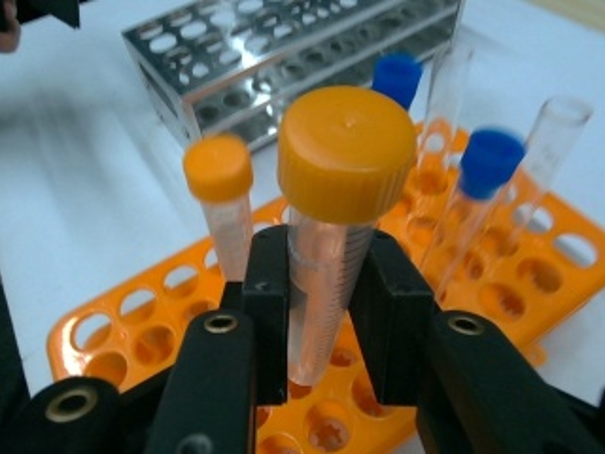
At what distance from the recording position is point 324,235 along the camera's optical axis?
6.8cm

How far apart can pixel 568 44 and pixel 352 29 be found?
0.20 metres

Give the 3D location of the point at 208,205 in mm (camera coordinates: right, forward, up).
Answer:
(-29, 126, 7)

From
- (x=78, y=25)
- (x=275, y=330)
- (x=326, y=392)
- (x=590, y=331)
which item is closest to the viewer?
(x=275, y=330)

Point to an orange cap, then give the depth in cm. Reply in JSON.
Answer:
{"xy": [345, 163], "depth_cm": 5.3}

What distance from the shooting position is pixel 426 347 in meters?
0.07

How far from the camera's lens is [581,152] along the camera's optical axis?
289 mm

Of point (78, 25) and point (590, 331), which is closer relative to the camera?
point (590, 331)

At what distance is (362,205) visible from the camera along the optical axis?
0.188ft

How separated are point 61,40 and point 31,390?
0.38 metres

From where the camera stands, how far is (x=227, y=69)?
0.25 metres

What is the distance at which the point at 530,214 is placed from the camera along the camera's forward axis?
7.28 inches

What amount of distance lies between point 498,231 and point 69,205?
280mm

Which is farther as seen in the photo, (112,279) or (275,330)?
(112,279)

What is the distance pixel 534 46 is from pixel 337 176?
15.46 inches

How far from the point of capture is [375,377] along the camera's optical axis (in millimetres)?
82

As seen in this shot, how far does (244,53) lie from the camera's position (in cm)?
25.8

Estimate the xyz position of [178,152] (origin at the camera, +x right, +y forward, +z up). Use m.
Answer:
(-0.097, 0.315, 0.058)
